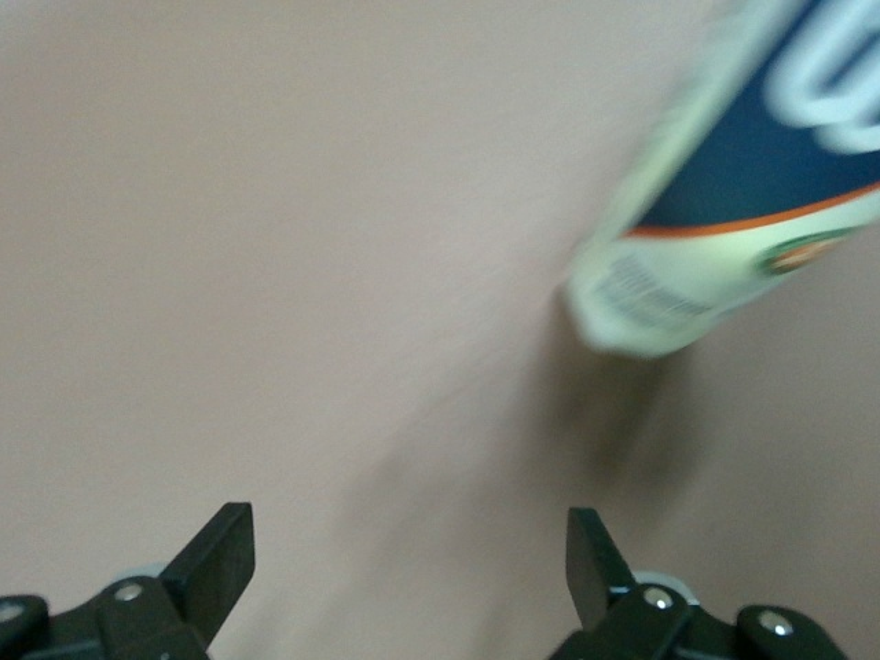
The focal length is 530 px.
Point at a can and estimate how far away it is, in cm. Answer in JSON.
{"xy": [729, 208], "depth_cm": 16.4}
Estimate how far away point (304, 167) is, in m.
0.298
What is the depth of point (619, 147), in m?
0.320
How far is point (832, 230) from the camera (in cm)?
15.5
